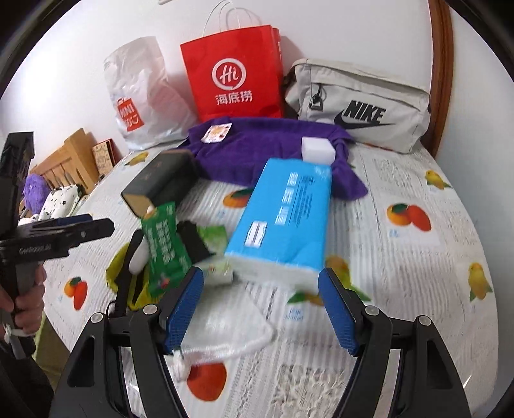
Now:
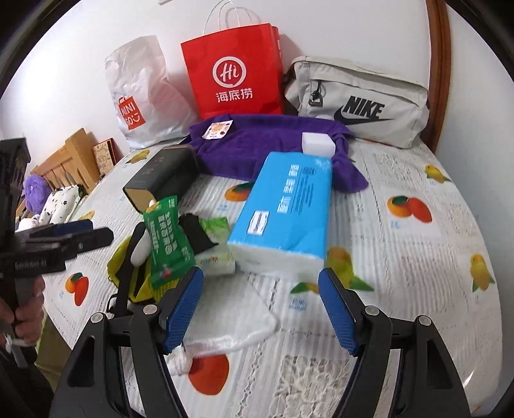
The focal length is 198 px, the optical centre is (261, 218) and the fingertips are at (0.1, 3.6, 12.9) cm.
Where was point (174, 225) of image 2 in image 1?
[172, 233]
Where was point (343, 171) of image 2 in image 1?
[343, 178]
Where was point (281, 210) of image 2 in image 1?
[279, 221]
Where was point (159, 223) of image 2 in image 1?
[157, 231]
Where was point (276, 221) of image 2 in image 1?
[274, 233]
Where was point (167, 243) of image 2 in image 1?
[165, 252]
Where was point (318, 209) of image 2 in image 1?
[316, 220]
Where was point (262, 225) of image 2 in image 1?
[260, 237]
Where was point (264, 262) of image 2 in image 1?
[261, 273]
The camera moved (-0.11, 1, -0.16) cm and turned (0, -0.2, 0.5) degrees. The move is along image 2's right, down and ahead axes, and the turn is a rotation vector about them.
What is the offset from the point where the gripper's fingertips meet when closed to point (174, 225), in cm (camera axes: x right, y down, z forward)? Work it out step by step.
Same point in image 1: (172, 233)
Lens distortion: small
With the camera's turn undone = (172, 233) rotated by (0, 0.2, -0.5) degrees = (173, 234)
Shift in y = 234 - 225 = 9 px, too small to triangulate
Depth ~ 21.0 cm
Right of the camera ~ -9.9 cm
Down from the camera ~ 0.8 cm
Offset = (right, down, depth) - fingertips = (-9.9, 0.8, 21.0) - (0.1, 3.6, 12.9) = (-10.0, -2.8, 8.1) cm
If I closed now, would that point be between the fingertips? no
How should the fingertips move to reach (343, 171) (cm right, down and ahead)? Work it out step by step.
Same point in image 1: (343, 178)
Lens distortion: small
With the camera's turn undone = (343, 178) rotated by (0, 0.2, -0.5) degrees = (343, 177)
Shift in y = 177 - 171 = 6 px, too small to triangulate
Depth ~ 26.2 cm
Right of the camera ~ 11.8 cm
Down from the camera ~ -6.7 cm
Offset = (right, down, depth) - fingertips = (11.8, -6.7, 26.2) - (0.1, 3.6, 12.9) = (11.7, -10.3, 13.3) cm
If I closed now, would that point be between the fingertips? no
